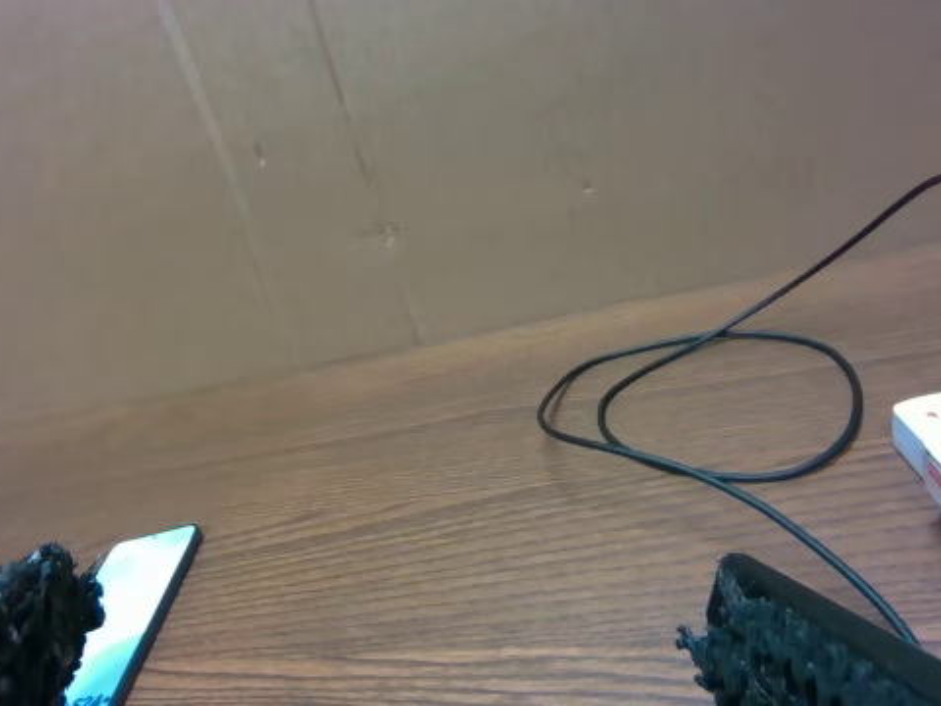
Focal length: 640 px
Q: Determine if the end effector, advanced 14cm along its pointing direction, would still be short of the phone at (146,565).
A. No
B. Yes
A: B
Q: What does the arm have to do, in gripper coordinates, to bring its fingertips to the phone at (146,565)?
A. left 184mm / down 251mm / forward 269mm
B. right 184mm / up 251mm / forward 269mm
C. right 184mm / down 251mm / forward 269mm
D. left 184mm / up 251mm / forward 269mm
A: A
